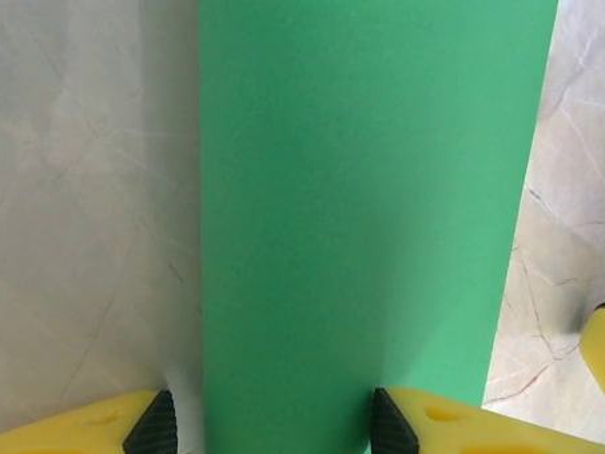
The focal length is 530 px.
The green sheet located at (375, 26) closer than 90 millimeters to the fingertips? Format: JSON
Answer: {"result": true}
